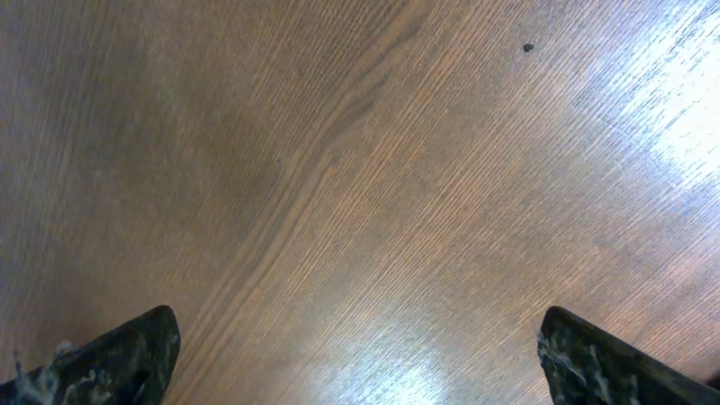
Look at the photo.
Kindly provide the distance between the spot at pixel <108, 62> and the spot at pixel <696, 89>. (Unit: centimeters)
Approx. 36.1 centimeters
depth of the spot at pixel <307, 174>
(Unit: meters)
Approx. 0.253 meters
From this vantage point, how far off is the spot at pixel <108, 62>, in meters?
Approx. 0.248 meters
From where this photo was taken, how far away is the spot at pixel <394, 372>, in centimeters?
Approx. 30.6 centimeters
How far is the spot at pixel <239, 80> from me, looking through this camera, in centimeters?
Approx. 23.7 centimeters
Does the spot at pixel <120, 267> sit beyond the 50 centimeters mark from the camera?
No
